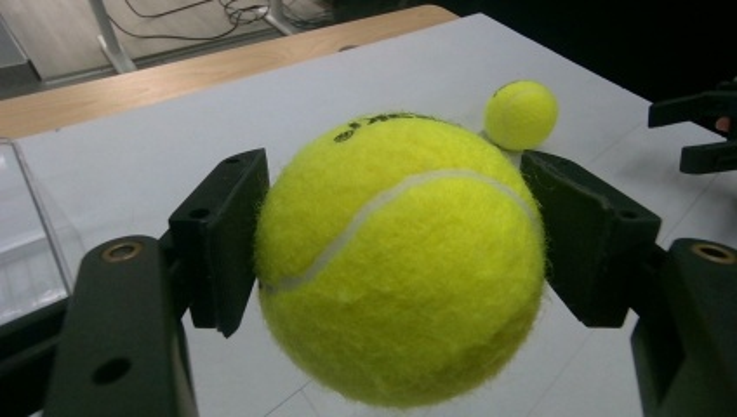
(1) dist the spot at pixel column 628, row 318 to the spot at pixel column 42, row 211?
A) 36.0 cm B) 67.5 cm
Solution: A
(2) The spot at pixel column 364, row 169 — depth?
A) 3.6 cm B) 7.6 cm
Solution: B
(3) What depth does the camera see the spot at pixel column 433, row 204 at?
A) 15.3 cm B) 7.1 cm C) 70.6 cm D) 32.9 cm
Solution: B
(4) Can you see whether the spot at pixel column 42, row 211 or the spot at pixel column 550, row 218 is farther from the camera?
A) the spot at pixel column 42, row 211 B) the spot at pixel column 550, row 218
Solution: A
(5) Depth estimate for the spot at pixel column 284, row 99, please.
A) 38.9 cm B) 27.7 cm C) 54.6 cm
Solution: A
